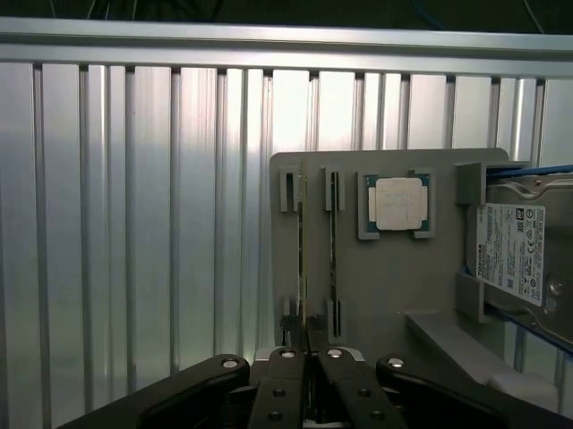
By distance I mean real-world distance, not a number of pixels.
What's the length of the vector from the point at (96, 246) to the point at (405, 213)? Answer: 27.0 cm
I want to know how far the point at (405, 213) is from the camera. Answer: 29.1 cm
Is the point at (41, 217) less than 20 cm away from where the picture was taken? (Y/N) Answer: N
